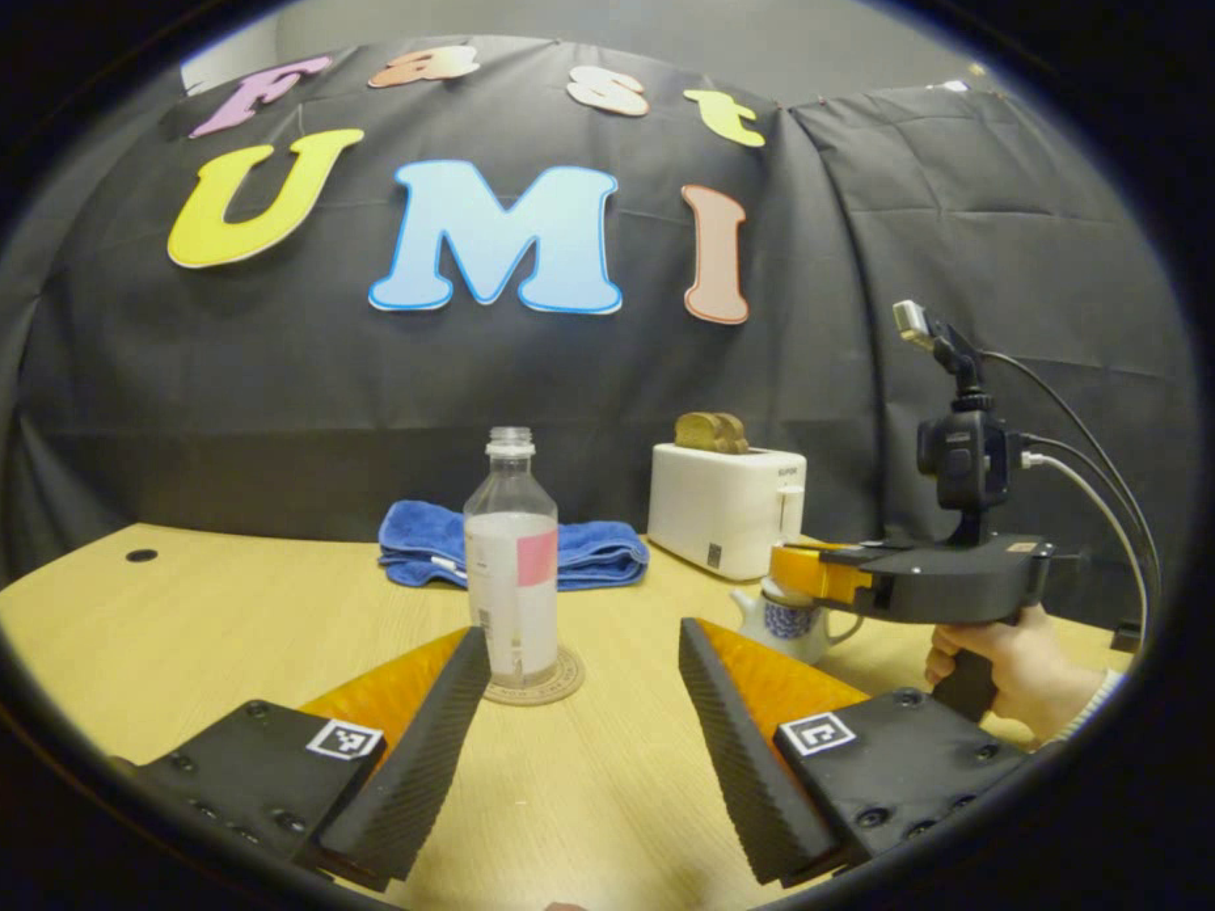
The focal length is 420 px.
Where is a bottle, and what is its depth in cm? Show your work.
Pixel: (510, 528)
Endpoints: (465, 559), (555, 555)
Apparent size = √((555 − 465)² + (559 − 555)²) = 90 px
Actual size ≈ 5.7 cm
Depth = focal length × actual size / apparent size = 420 × 5.7 / 90 = 26.6 cm
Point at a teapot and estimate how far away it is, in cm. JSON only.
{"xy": [784, 624], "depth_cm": 26.0}
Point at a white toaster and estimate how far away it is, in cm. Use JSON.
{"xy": [726, 500], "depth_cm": 46.2}
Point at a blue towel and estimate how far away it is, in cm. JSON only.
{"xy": [424, 552], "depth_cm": 44.8}
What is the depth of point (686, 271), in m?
0.656
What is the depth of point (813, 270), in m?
0.743
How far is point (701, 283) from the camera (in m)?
0.673
